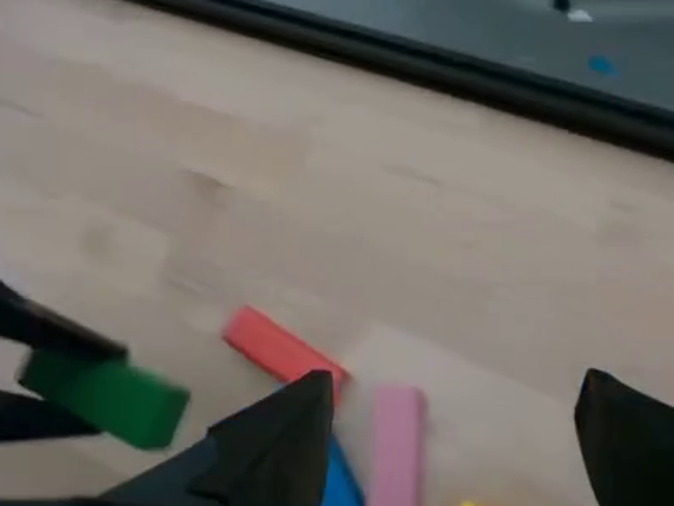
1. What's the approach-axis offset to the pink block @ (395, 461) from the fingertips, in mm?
135
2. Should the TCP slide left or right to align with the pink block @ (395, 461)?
left
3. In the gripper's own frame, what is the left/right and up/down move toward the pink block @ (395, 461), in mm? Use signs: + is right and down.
(-18, 123)
